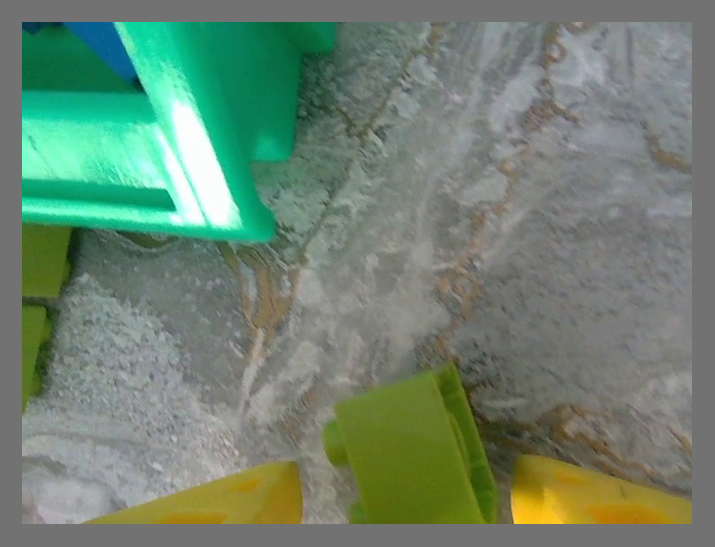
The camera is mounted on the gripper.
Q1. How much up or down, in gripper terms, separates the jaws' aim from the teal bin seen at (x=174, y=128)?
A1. 6.6 cm up relative to the gripper axis.

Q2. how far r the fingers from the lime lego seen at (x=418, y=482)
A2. That's about 1.7 cm.

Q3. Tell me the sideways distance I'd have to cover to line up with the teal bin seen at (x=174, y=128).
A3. That's 3.7 cm to the left.

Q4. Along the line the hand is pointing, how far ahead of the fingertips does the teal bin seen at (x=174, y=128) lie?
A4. About 0.9 cm.

